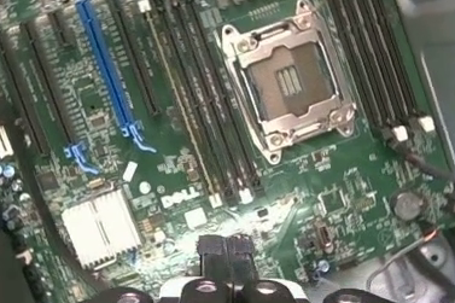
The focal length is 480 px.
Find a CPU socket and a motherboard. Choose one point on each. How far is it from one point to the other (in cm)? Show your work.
CPU socket: at (287, 77), depth ≈ 33.4 cm
Motherboard: at (199, 62), depth ≈ 33.1 cm
Gap in the image plane ≈ 6.3 cm
Depth gap = 33.4 − 33.1 = 0.3 cm
Distance = √(gap in the image plane² + depth gap²) = √(6.3² + 0.3²) = 6.3 cm
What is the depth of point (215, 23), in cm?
33.3
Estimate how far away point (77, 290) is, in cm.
33.5
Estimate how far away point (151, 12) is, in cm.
32.6
